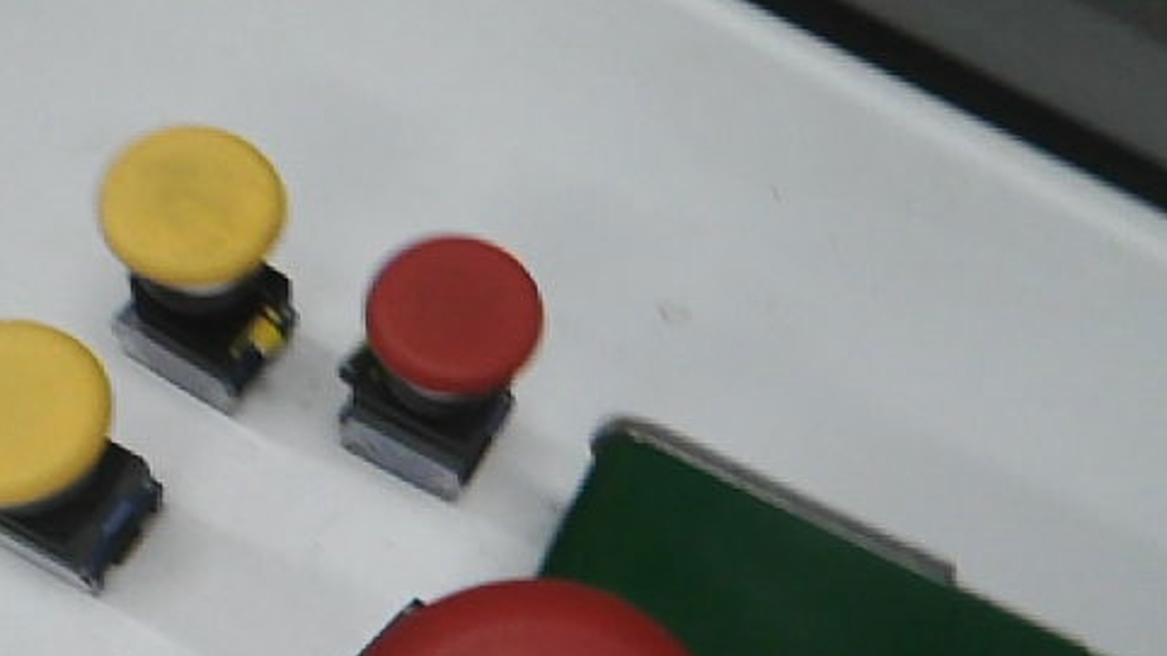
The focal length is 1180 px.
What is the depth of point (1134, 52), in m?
0.34
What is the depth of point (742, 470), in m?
0.25
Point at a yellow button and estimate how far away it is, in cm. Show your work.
Pixel: (3, 412)
Endpoints: (6, 323), (6, 507)
Span in the image = 507 - 323 = 184 px
Physical span ≈ 3.6 cm
Depth = focal length * physical span / span in the image = 1180 * 3.6 / 184 = 23.1 cm
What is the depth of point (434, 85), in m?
0.35
